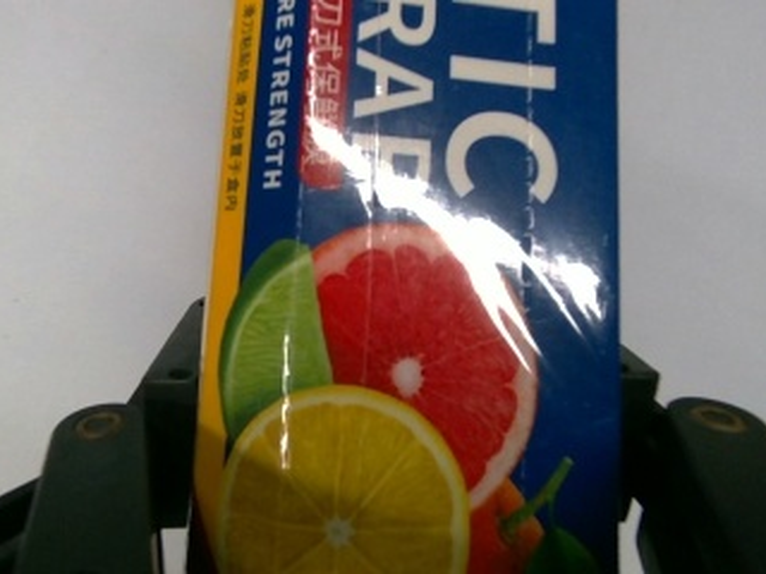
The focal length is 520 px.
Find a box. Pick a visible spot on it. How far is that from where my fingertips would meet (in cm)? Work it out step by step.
Where the fingertips would meet: at (367, 326), depth ≈ 11.2 cm
Box: at (410, 412), depth ≈ 6.9 cm
Ahead = object depth − fingertip depth = 6.9 − 11.2 = -4.3 cm
Right of the fingertips ≈ 0.2 cm
Down from the fingertips ≈ 0.8 cm
Distance = √(ahead² + right² + down²) = √((-4.3)² + 0.2² + 0.8²) = 4.4 cm
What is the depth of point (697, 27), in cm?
21.1
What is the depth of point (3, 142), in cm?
19.4
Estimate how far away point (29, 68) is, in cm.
19.6
